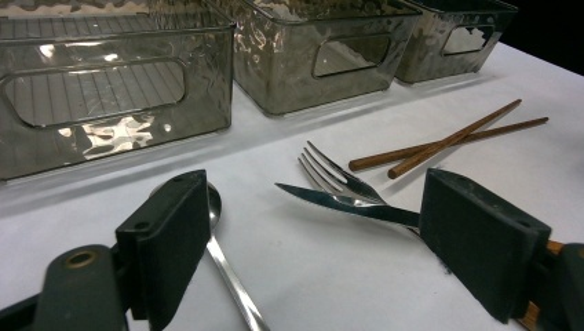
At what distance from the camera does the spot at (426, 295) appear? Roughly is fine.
15 centimeters.
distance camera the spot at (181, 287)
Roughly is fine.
8 centimeters.
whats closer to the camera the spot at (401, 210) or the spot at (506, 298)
The spot at (506, 298).
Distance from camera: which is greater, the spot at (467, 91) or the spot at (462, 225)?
The spot at (467, 91).
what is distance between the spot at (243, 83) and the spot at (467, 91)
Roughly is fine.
26 centimeters.
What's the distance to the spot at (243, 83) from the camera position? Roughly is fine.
26 centimeters.
